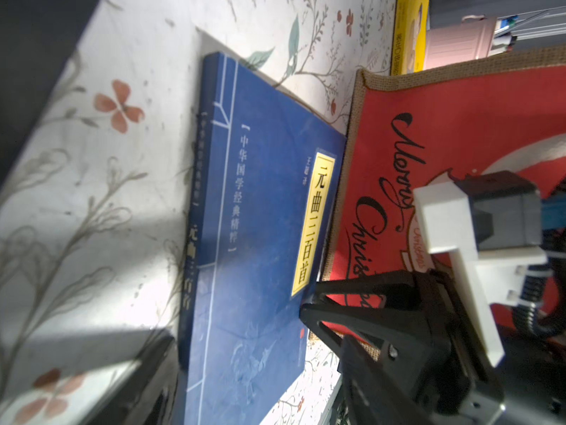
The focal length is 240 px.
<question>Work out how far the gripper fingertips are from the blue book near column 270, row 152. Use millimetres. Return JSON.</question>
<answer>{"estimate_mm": 80}</answer>
